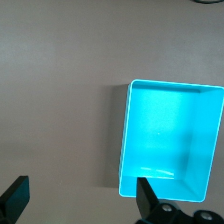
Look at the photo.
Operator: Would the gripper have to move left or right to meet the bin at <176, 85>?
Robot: Right
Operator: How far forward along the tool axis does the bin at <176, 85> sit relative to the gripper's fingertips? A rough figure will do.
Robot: 13in
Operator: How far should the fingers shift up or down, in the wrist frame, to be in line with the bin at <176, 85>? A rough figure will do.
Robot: Up: 4in
